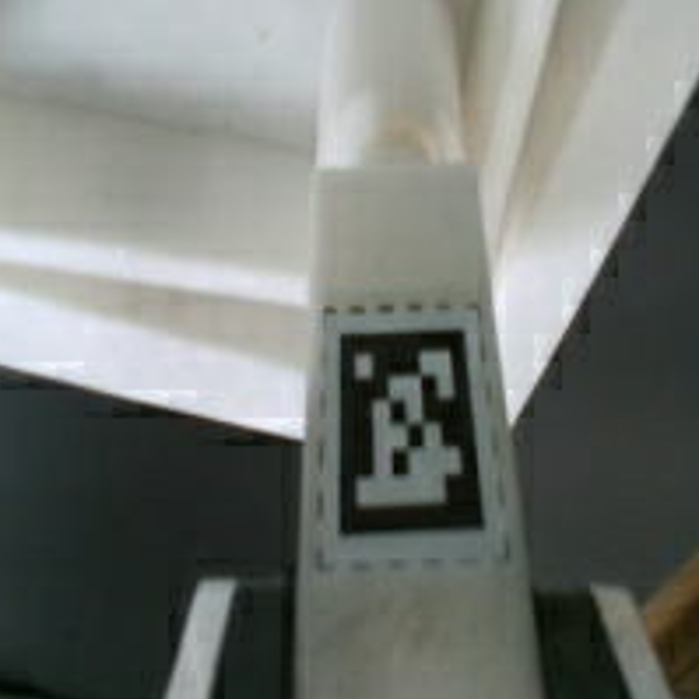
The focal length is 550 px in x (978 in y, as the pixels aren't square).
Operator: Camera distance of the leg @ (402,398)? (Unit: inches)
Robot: 3 in
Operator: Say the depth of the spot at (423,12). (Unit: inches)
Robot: 5 in
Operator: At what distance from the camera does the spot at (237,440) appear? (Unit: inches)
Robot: 9 in
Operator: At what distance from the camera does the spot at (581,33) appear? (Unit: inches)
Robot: 4 in
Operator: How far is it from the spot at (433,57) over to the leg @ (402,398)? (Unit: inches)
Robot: 2 in
